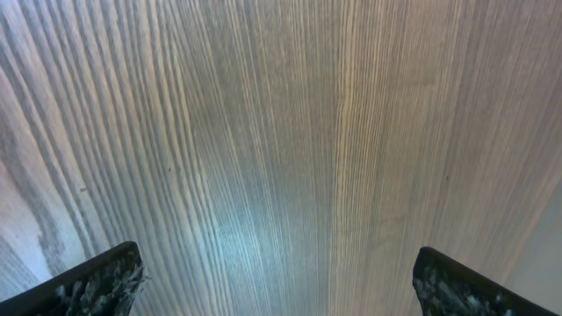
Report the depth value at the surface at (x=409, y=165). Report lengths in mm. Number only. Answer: 307
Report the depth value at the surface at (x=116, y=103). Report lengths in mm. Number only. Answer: 191
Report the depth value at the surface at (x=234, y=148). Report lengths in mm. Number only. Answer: 234
